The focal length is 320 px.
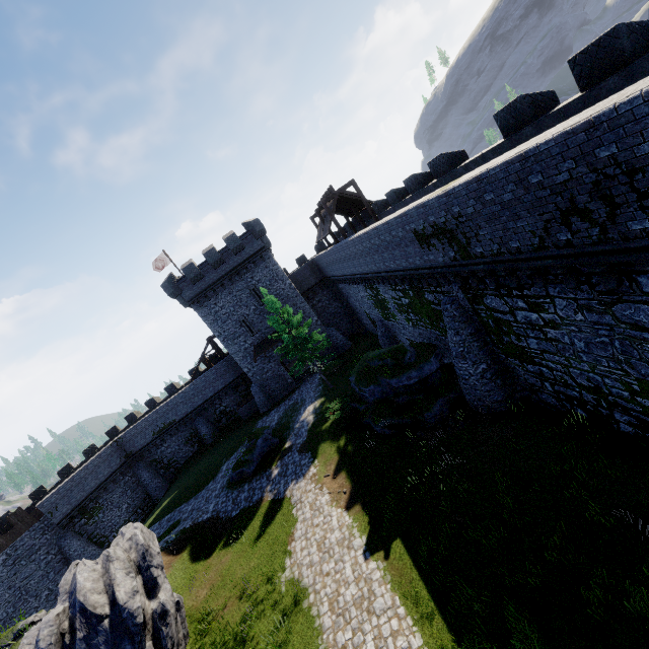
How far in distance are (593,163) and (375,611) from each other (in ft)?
46.0

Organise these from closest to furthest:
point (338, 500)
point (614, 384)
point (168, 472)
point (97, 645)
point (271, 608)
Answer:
point (614, 384), point (97, 645), point (271, 608), point (338, 500), point (168, 472)

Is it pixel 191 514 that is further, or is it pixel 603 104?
pixel 191 514

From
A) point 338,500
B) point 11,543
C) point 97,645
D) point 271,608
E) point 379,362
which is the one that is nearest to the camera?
point 97,645

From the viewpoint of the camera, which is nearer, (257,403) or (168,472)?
(257,403)

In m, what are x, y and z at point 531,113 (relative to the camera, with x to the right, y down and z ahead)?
(6.88, -7.02, 10.77)

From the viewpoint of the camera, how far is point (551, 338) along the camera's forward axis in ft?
35.7

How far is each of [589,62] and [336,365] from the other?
1068 inches

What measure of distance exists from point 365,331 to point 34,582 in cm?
3985

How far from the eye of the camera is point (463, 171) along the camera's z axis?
47.6 ft

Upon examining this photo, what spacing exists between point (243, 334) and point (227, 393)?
875 cm

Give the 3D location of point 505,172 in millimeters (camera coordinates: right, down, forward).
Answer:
(4269, -3575, 7652)

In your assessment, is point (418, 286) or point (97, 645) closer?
point (97, 645)

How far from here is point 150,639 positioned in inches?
468

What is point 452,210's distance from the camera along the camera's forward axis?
10.2m

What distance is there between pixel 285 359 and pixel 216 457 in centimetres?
1566

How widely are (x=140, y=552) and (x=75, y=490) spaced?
27.8 metres

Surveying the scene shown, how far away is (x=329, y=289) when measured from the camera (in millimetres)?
38781

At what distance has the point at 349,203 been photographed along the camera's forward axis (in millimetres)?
26453

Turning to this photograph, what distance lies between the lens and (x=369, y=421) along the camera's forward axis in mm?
20297

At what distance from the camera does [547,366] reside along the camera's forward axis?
39.8 ft

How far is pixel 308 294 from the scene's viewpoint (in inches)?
1513

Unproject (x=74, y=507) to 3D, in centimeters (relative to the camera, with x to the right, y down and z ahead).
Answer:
(-2504, 1833, 3250)
